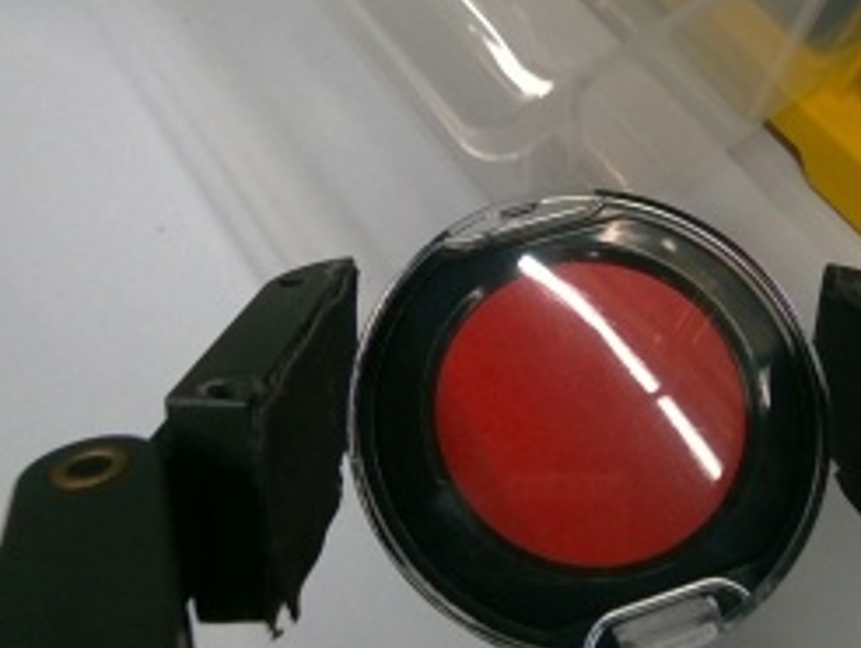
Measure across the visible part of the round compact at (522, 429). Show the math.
Physical size ≈ 5.4 cm
Edges: (351, 429), (824, 429)
Apparent size = 824 - 351 = 473 px
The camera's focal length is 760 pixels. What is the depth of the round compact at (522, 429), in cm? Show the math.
Distance = focal length * physical size / apparent size = 760 * 5.4 / 473 = 8.7 cm
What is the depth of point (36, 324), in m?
0.20
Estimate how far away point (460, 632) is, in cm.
17.4
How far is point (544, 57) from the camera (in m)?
0.24
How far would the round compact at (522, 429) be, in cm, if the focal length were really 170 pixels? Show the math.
Distance = focal length * physical size / apparent size = 170 * 5.4 / 473 = 1.9 cm
